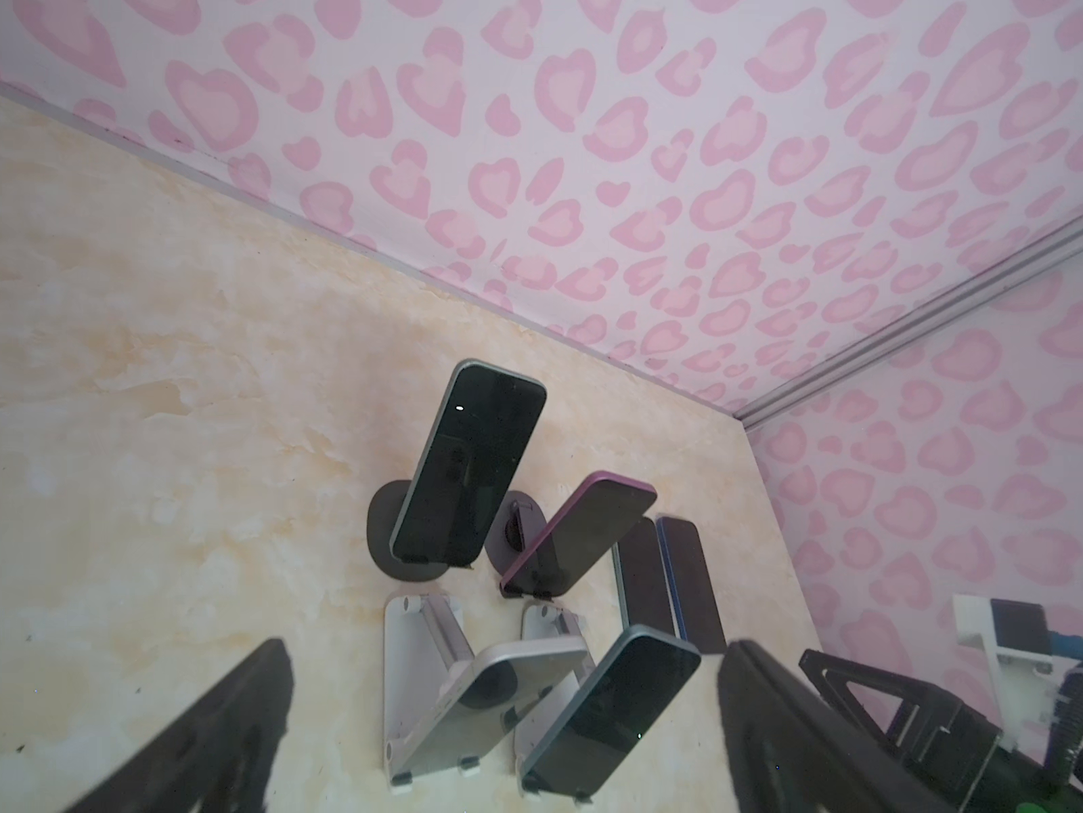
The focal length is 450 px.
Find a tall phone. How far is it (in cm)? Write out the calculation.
Pixel: (492, 402)
Endpoints: (429, 562), (505, 370)
Apparent span = √((505 − 429)² + (562 − 370)²) = 206 px
True span ≈ 14.5 cm
Distance from the camera = focal length × true span / apparent span = 450 × 14.5 / 206 = 31.7 cm
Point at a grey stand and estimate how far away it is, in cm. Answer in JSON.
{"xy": [384, 506], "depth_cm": 38.6}
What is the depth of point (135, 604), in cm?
27.3
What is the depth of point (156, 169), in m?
0.415
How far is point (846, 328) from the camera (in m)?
0.708
